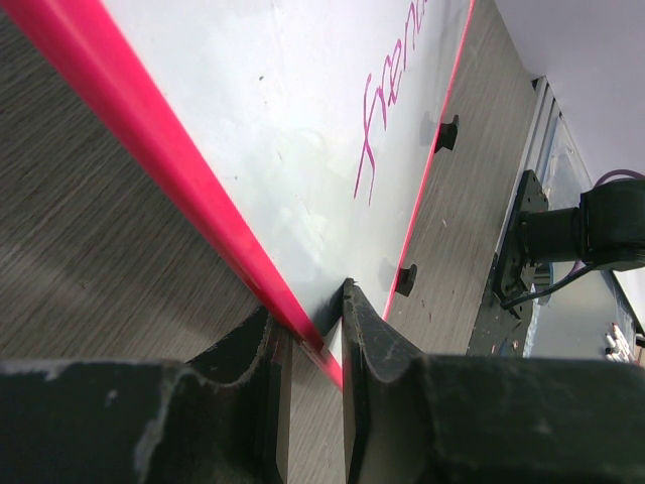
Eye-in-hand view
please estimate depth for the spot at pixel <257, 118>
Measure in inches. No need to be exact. 3
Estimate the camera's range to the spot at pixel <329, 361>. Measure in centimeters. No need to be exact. 14
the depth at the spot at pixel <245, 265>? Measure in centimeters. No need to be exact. 8
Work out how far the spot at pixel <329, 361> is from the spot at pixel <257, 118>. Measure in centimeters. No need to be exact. 10
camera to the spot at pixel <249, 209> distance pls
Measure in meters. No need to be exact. 0.08
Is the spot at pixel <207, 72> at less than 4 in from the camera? Yes
